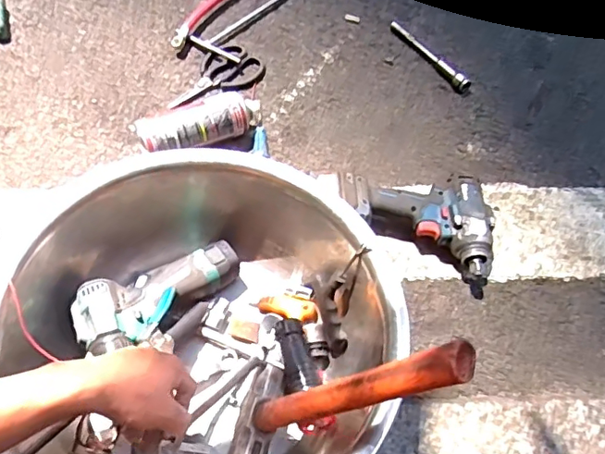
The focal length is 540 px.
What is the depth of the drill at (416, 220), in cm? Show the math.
Edges: (316, 175), (483, 290)
True size across the line of sight: about 28.0 cm
Apparent size = sqrt((483 - 316)^2 + (290 - 175)^2) = 203 px
Depth = focal length * true size / apparent size = 540 * 28.0 / 203 = 74.5 cm
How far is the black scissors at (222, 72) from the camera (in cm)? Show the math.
Edges: (169, 103), (263, 78)
True size across the line of sight: about 16.3 cm
Apparent size = sqrt((263 - 169)^2 + (103 - 78)^2) = 97 px
Depth = focal length * true size / apparent size = 540 * 16.3 / 97 = 90.7 cm
